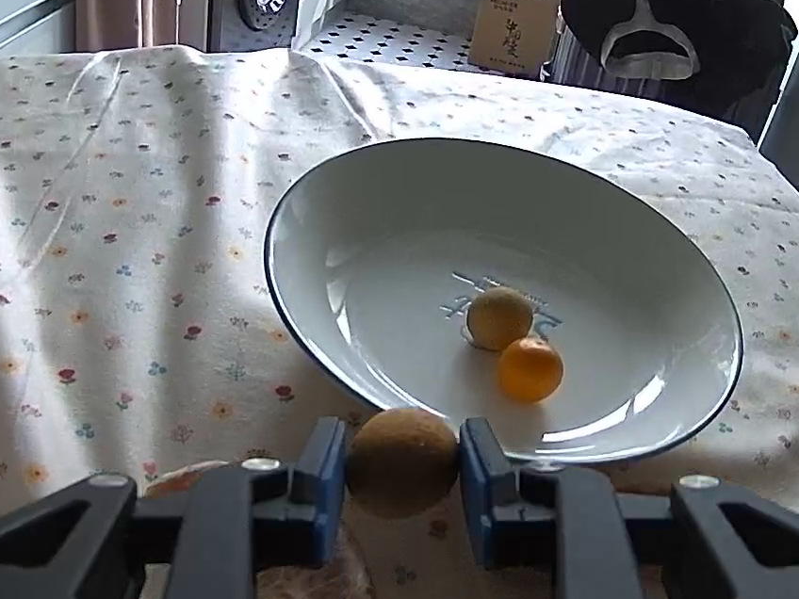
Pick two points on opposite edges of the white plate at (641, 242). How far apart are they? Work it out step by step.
True size ≈ 20.6 cm
Edges: (274, 211), (736, 382)
Apparent size = √((736 − 274)² + (382 − 211)²) = 493 px
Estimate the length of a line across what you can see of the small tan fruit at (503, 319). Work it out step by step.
True size ≈ 2.8 cm
Edges: (465, 319), (533, 319)
Apparent size = 533 − 465 = 68 px
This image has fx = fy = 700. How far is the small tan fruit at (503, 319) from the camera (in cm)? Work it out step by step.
Depth = focal length × true size / apparent size = 700 × 2.8 / 68 = 28.8 cm
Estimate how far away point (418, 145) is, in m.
0.360
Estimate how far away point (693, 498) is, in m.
0.087
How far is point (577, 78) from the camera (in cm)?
130.9
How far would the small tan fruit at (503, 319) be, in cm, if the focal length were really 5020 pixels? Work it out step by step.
Depth = focal length × true size / apparent size = 5020 × 2.8 / 68 = 206.7 cm
